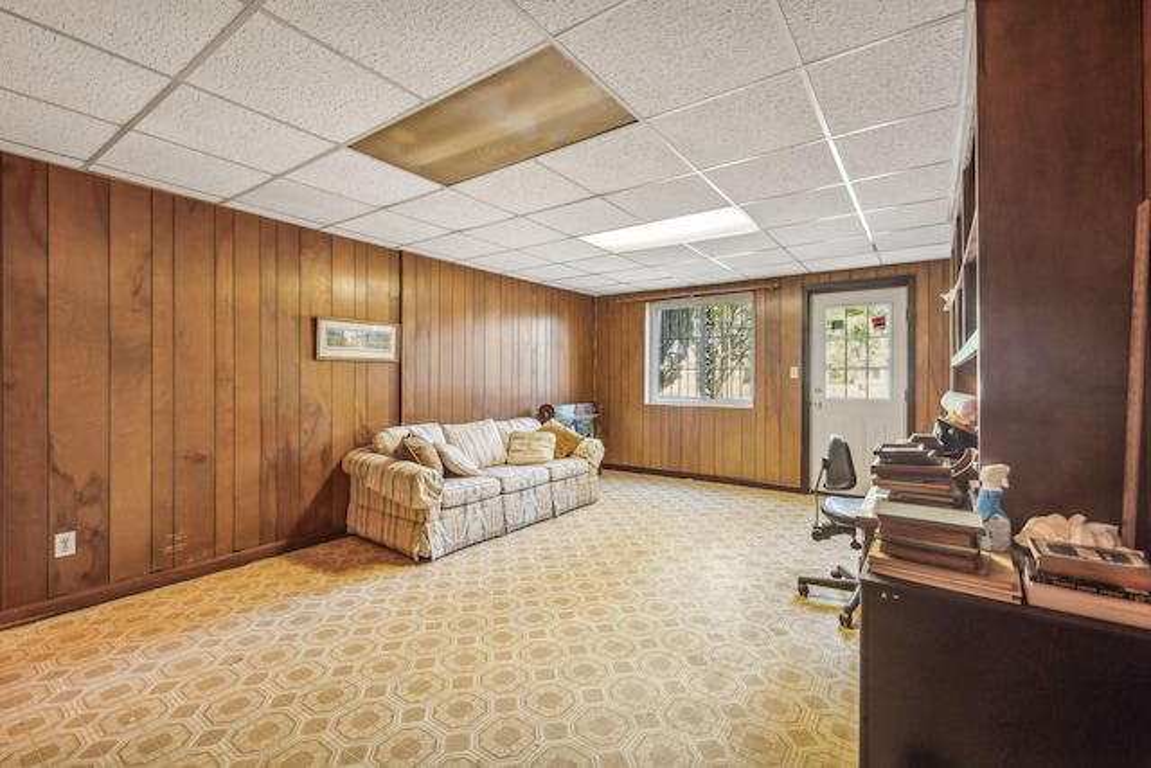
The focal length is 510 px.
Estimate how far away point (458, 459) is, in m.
4.072
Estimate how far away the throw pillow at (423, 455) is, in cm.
383.0
